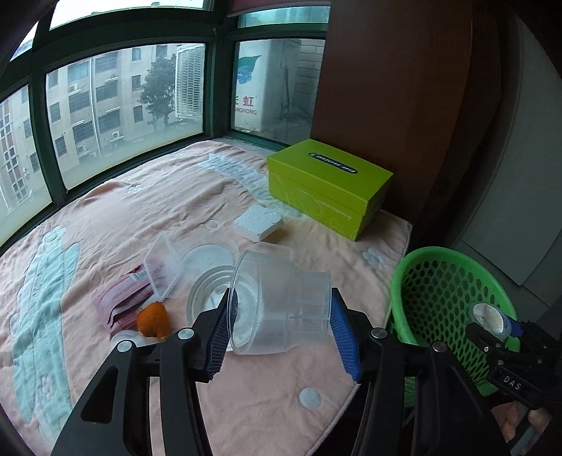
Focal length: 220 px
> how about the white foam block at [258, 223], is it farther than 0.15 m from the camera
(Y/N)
Y.
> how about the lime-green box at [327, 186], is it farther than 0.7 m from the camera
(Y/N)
N.
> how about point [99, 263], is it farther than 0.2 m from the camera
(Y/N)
Y.
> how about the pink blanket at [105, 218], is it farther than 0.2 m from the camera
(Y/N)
Y.
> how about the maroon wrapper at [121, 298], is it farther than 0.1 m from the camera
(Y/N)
Y.
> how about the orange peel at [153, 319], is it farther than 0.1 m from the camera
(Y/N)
Y.
